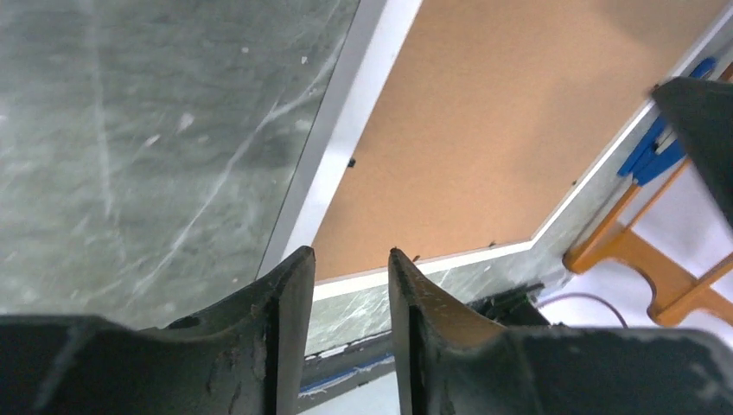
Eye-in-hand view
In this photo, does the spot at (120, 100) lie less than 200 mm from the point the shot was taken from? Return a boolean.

True

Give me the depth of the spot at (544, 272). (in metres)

0.64 m or so.

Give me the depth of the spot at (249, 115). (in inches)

Around 6 in.

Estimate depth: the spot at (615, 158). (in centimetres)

Roughly 44 cm from the viewpoint.

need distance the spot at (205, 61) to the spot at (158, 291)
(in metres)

About 0.12 m apart.

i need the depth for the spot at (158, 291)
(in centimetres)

About 18 cm from the camera.

